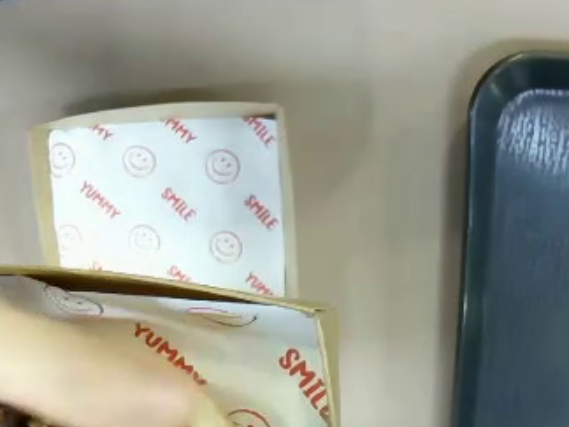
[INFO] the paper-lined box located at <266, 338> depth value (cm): 14.0
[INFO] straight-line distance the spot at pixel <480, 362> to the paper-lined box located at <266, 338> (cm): 23.1
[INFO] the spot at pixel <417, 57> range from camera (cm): 29.6
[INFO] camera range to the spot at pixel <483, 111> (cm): 28.0
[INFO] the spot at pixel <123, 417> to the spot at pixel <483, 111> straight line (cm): 21.5
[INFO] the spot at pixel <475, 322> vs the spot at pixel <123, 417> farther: spot at pixel <475, 322>
